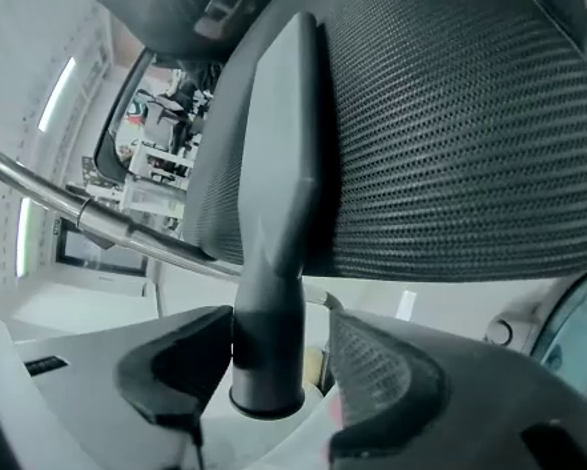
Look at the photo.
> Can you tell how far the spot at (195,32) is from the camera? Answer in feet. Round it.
1
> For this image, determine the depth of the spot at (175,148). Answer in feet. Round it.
6
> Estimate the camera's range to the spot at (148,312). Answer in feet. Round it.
12
